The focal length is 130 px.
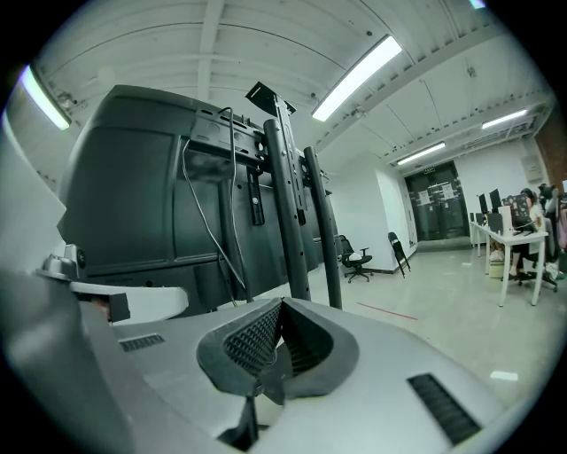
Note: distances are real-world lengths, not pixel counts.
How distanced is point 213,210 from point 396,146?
4141 mm

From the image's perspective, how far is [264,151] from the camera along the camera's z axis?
0.359 metres

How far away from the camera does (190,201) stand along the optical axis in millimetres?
268

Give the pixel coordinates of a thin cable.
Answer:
(221,250)

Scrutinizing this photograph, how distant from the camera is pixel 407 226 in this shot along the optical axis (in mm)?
3116

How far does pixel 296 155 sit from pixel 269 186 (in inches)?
7.32

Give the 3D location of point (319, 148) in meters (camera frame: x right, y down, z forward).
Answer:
(0.708, -1.603, 2.339)

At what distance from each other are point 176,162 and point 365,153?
370.0 centimetres

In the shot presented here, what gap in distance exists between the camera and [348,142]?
2.308 m

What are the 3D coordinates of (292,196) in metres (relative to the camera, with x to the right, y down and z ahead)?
(0.024, -0.086, 0.333)

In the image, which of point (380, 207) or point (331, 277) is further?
point (380, 207)

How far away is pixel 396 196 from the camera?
298.1 centimetres

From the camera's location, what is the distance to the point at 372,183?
2678mm

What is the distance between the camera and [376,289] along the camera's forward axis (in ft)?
6.694

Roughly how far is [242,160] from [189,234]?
0.221m

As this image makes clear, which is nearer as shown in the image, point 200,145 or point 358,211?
point 200,145

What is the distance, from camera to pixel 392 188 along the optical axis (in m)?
2.914

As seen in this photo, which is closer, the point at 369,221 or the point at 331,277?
the point at 331,277
